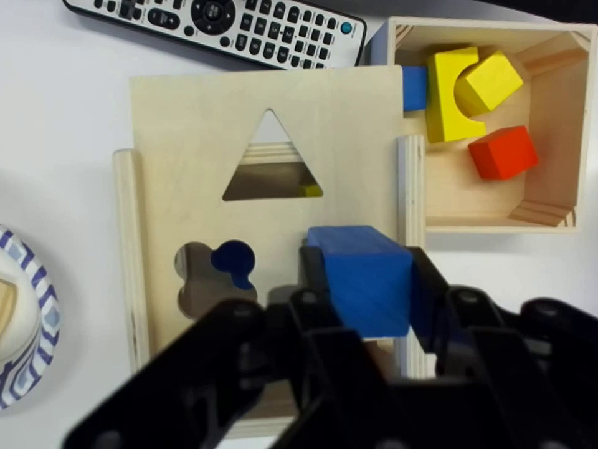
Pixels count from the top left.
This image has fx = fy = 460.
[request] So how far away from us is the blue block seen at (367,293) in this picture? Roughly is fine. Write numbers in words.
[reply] fifteen centimetres
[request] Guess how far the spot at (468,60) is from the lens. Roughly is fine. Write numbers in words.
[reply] thirty-one centimetres
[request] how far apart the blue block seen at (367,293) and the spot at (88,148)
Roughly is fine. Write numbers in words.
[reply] twenty-six centimetres
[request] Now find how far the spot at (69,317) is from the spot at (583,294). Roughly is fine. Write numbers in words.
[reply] forty centimetres
